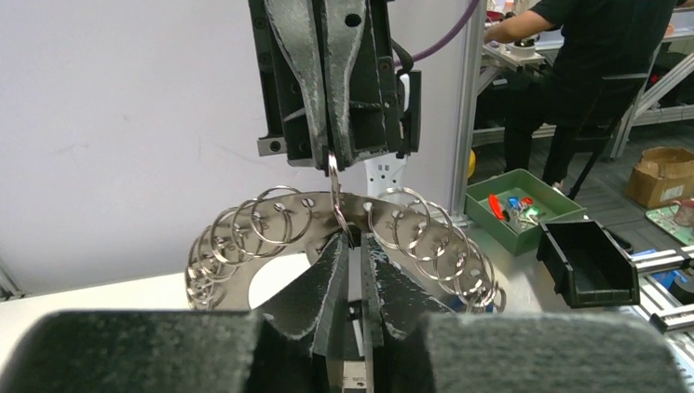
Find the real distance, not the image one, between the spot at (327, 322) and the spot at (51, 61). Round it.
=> 32 inches
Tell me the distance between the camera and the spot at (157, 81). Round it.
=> 28 inches
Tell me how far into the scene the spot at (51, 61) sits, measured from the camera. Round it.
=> 26 inches
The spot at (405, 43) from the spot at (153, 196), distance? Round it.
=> 23 inches
